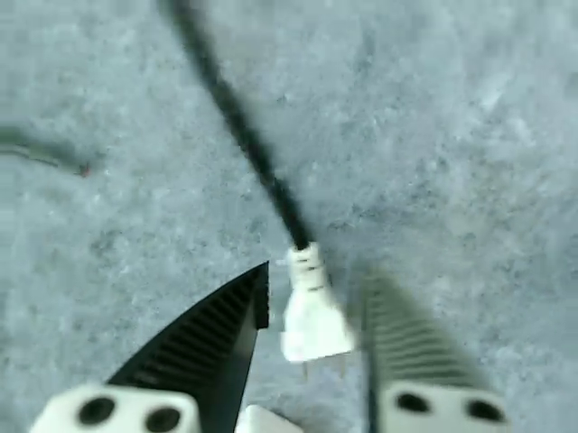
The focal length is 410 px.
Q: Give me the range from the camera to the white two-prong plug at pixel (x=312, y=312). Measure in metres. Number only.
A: 0.143
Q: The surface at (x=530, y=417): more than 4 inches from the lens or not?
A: yes
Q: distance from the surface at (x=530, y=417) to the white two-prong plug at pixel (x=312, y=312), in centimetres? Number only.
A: 12.3
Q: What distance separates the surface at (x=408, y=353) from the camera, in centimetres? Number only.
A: 8.5
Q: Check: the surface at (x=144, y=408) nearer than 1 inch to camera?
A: no
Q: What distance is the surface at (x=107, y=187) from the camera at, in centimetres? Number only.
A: 11.8
